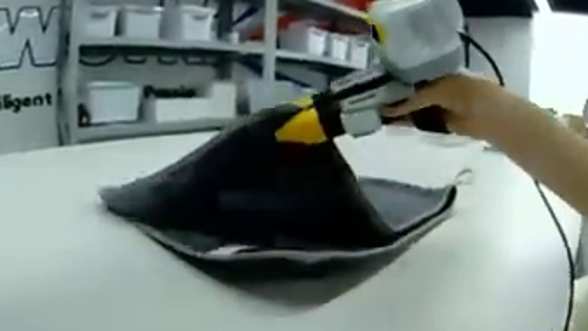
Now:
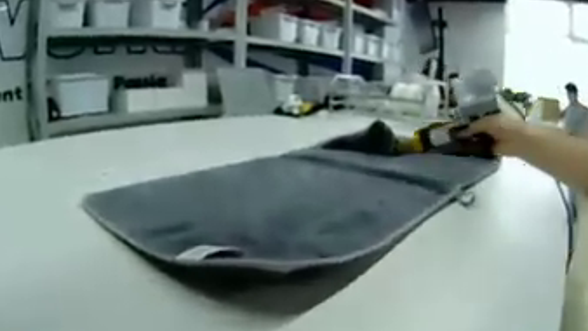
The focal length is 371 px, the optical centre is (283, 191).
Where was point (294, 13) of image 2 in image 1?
[323, 26]
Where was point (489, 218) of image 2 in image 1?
[498, 220]
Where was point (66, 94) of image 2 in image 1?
[97, 101]
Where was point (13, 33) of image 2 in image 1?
[44, 40]
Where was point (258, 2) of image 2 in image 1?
[287, 16]
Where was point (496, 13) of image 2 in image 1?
[522, 28]
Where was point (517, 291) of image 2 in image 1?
[522, 293]
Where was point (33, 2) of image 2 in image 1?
[65, 10]
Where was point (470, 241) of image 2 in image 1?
[482, 247]
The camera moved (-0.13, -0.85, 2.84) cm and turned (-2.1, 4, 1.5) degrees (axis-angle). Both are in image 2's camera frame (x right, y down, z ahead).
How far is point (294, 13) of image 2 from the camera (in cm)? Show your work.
Same point in image 1: (323, 26)
Lens distortion: too large to triangulate
Depth by eye ≈ 398.1 cm
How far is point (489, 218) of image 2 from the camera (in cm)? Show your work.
Same point in image 1: (498, 220)
Lens distortion: too large to triangulate
Depth by eye ≈ 39.1 cm
